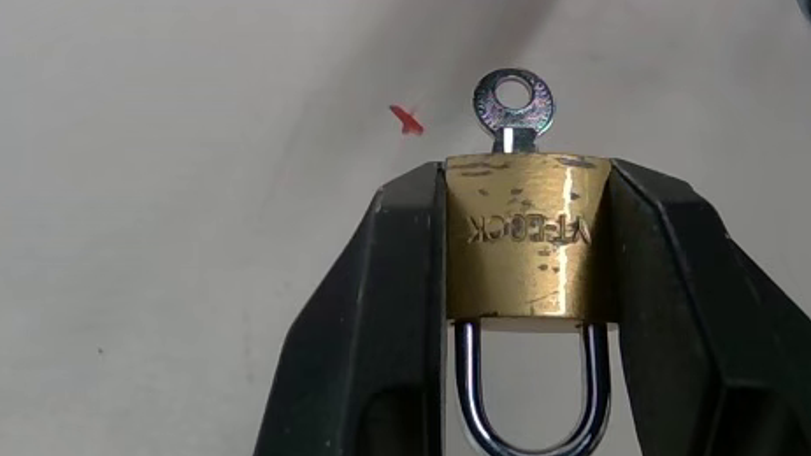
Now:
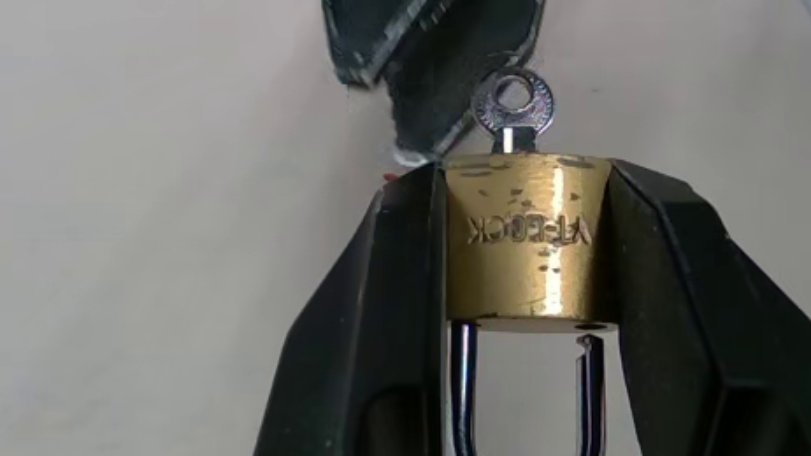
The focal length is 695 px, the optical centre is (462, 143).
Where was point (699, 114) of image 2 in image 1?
[691, 99]
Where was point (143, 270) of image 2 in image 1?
[146, 176]
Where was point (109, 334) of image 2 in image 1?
[108, 229]
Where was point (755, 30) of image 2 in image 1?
[753, 29]
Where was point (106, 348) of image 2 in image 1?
[103, 241]
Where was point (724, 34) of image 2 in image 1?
[723, 29]
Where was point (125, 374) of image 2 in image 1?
[119, 267]
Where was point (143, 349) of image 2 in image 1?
[138, 247]
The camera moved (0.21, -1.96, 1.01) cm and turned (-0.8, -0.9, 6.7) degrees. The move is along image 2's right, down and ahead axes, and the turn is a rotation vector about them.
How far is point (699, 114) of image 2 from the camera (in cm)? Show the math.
In image 1: (691, 99)
Lens distortion: small
Corrected for the turn = (691, 99) rotated by (0.8, 0.9, -6.7) degrees = (696, 62)
Shift in y = 62 - 114 = -52 px
Pixels from centre = 62 - 143 = -81 px
Depth = (focal length × move down - pixels from centre × move ahead) / shift = (695 × (-1.96) - (-81) × 1.01) / (-52) = (-1362.2 - (-81.81)) / (-52) = -1280.39 / (-52) = 24.6 cm
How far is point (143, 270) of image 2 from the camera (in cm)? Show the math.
In image 1: (146, 176)
Lens distortion: small
Corrected for the turn = (146, 176) rotated by (0.8, 0.9, -6.7) degrees = (165, 202)
Shift in y = 202 - 270 = -68 px
Pixels from centre = 202 - 143 = 59 px
Depth = (focal length × move down - pixels from centre × move ahead) / shift = (695 × (-1.96) - 59 × 1.01) / (-68) = (-1362.2 - 59.59) / (-68) = -1421.79 / (-68) = 20.9 cm
